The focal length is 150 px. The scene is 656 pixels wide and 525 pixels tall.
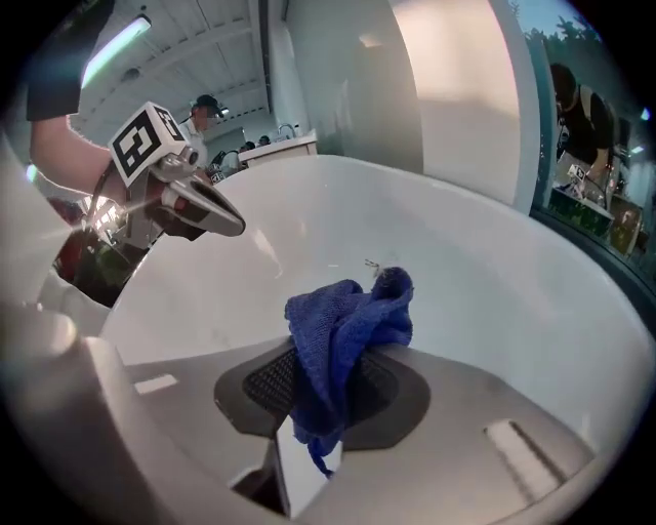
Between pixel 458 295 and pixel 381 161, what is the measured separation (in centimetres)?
65.5

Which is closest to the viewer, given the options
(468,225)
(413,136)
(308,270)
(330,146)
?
(468,225)

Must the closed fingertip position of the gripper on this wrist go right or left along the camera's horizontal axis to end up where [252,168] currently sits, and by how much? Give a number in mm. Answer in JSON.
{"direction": "left", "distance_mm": 394}

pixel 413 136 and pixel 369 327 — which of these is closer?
pixel 369 327

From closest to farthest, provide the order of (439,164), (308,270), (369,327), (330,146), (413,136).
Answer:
(369,327) < (439,164) < (413,136) < (308,270) < (330,146)

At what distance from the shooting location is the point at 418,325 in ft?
1.001

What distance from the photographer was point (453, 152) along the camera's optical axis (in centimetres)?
20.4

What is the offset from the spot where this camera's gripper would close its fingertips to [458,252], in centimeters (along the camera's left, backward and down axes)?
(-22.3, -10.4, -6.6)

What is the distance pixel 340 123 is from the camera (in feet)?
2.556

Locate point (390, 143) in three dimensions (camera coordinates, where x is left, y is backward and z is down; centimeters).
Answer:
(-25.3, -51.9, -48.1)

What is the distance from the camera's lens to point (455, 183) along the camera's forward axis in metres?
0.229

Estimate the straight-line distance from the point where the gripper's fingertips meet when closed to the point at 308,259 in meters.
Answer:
0.615

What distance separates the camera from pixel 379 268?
1.508 feet

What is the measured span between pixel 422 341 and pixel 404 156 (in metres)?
0.613

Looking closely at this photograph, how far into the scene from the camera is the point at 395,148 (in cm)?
50.7

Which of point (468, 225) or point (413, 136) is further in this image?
point (413, 136)

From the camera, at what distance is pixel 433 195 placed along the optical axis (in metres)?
0.231

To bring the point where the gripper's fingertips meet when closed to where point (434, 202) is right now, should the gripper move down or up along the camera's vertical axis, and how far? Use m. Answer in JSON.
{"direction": "up", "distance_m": 0.156}

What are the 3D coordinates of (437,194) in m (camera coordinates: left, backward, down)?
(-0.188, -0.222, -0.114)

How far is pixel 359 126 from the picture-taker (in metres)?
0.643

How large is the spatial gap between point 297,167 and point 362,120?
40.5cm

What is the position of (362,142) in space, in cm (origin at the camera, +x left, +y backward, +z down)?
(-17.8, -68.1, -61.8)

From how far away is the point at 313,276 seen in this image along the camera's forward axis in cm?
68.4

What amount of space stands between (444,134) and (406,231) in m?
0.216

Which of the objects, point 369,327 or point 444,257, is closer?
point 369,327

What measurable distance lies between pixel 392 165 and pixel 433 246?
19.34 inches

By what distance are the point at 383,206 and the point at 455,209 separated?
205 mm
